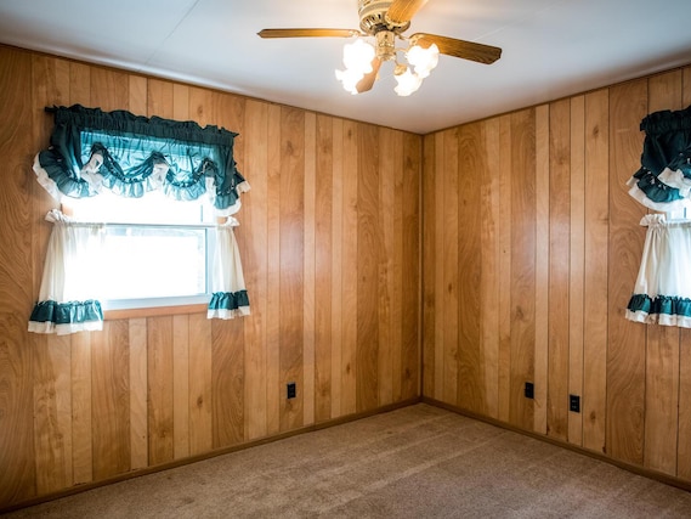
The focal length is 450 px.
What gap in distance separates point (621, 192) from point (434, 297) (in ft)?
5.67

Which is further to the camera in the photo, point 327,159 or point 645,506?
point 327,159

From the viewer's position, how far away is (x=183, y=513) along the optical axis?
2.37 m

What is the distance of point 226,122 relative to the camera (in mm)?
3060

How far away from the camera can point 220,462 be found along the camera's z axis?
2949 mm

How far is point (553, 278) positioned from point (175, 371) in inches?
105

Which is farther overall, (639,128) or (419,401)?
(419,401)

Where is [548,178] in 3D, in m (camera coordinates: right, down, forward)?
(1.46, -0.59, 3.25)

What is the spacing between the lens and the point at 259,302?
323 centimetres

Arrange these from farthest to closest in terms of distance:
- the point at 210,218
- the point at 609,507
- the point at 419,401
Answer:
the point at 419,401
the point at 210,218
the point at 609,507

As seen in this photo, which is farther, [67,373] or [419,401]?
[419,401]

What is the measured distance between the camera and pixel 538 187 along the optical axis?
10.9ft

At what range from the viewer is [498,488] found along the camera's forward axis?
263 cm

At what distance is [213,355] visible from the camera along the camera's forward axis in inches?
120

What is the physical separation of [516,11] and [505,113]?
1.56 m

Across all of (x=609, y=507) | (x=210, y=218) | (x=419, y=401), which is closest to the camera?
(x=609, y=507)

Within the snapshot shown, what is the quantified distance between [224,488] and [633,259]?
9.28ft

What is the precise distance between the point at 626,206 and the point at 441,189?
4.95 ft

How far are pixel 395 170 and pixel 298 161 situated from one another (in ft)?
3.25

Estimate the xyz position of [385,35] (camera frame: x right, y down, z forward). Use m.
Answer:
(0.15, -0.85, 1.73)

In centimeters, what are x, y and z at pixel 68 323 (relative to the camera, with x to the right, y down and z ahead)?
(-147, 34, 242)

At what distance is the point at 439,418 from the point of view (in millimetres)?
3725

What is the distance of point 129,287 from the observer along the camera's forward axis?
9.11 feet
